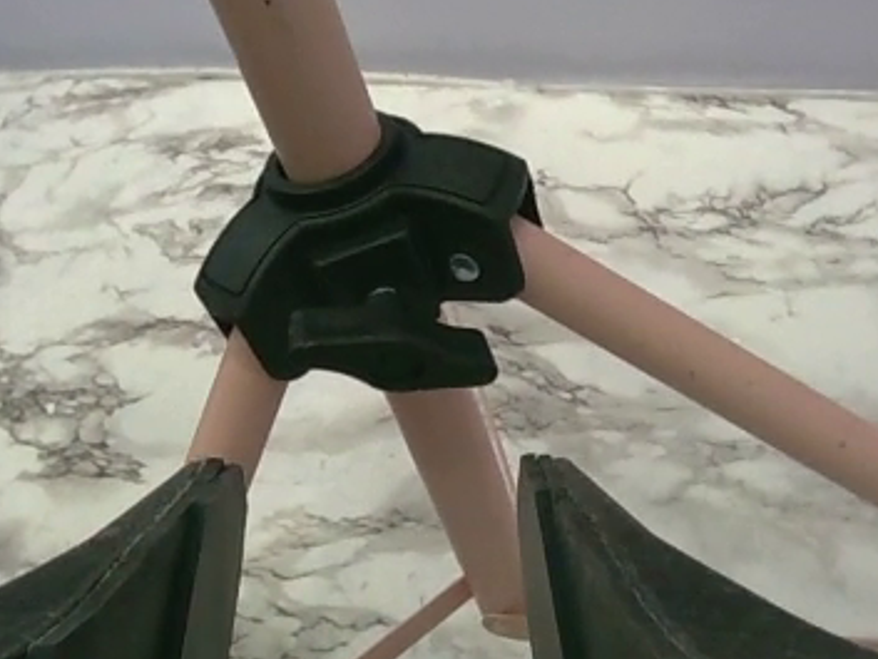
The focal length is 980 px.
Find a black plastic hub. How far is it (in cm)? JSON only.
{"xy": [334, 274], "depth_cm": 16.8}
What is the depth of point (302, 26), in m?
0.150
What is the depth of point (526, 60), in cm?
61.2
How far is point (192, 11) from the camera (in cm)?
73.0
